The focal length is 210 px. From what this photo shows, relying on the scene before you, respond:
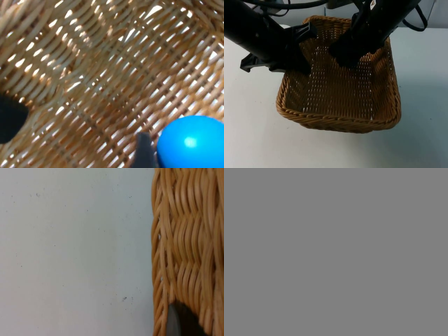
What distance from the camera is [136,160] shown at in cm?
8.6
